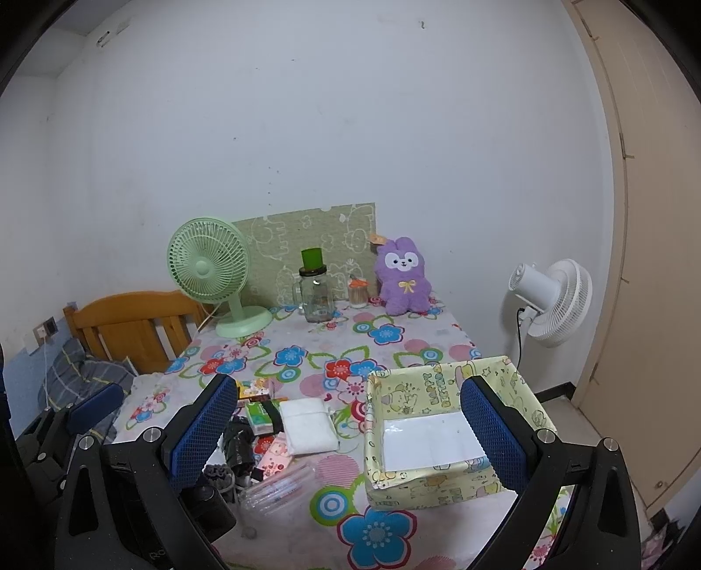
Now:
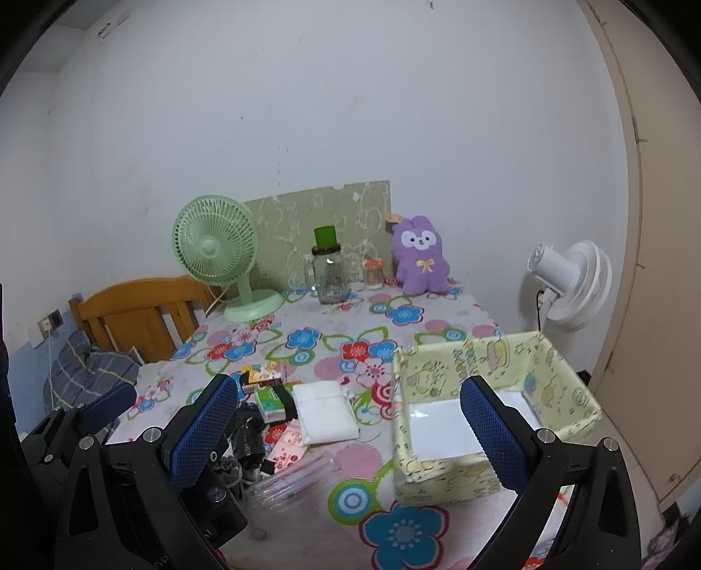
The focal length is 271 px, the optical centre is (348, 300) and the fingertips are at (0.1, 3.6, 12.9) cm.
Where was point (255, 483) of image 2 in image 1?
[246, 488]
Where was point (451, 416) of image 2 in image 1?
[423, 431]
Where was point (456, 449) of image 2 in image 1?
[420, 463]
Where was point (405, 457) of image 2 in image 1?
[372, 468]
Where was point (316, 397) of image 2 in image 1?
[301, 413]
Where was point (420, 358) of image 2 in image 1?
[393, 380]
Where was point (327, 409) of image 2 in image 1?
[310, 423]
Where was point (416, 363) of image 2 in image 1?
[389, 385]
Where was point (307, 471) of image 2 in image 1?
[292, 478]
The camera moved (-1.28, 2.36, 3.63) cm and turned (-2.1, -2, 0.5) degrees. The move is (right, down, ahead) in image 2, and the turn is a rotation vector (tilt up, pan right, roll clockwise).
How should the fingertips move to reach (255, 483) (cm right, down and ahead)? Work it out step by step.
In image 1: (246, 488)
Lens distortion: too large to triangulate
Estimated depth ≈ 23.7 cm
Right of the camera ≈ -10.3 cm
Down from the camera ≈ 20.3 cm
From the fingertips = (right, down, depth) - fingertips = (-10.3, 20.3, 23.7) - (0.1, 3.6, 12.9) = (-10.4, 16.7, 10.8) cm
Would closing now pinch that exact spot? no
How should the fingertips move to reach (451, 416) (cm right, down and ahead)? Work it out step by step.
In image 1: (423, 431)
Lens distortion: too large to triangulate
Estimated depth ≈ 29.6 cm
Right of the camera ≈ 12.9 cm
Down from the camera ≈ 14.4 cm
From the fingertips = (right, down, depth) - fingertips = (12.9, 14.4, 29.6) - (0.1, 3.6, 12.9) = (12.8, 10.8, 16.7) cm
Would closing now pinch that exact spot? no
